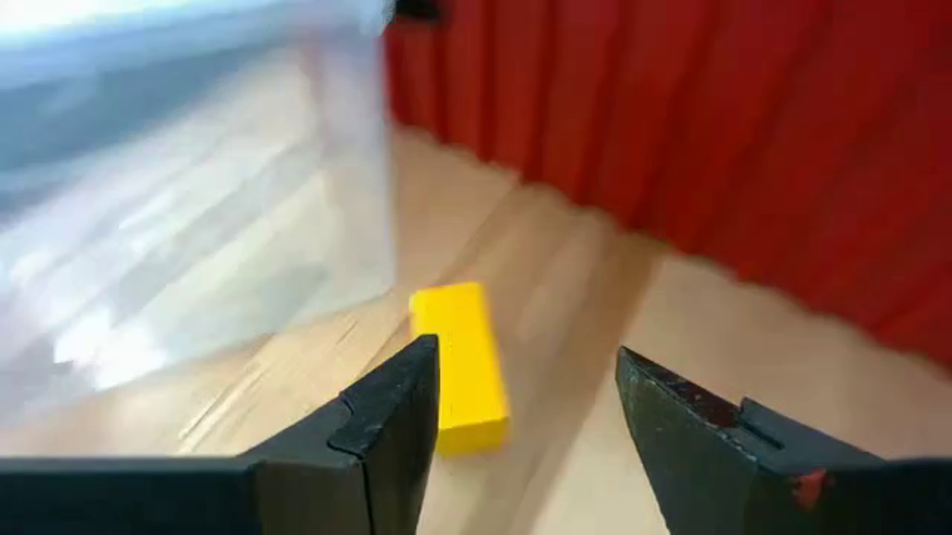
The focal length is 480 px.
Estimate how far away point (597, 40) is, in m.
0.198
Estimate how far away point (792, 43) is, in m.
0.157
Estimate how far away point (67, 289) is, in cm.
23.7
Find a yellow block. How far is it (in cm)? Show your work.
Pixel: (448, 309)
Edge pixels: (444, 287), (476, 450)
Size in the image = sqrt((476 - 444)**2 + (450 - 287)**2) = 166 px
Real size ~ 6.6 cm
Distance from the camera = focal length * real size / size in the image = 480 * 6.6 / 166 = 19.1 cm
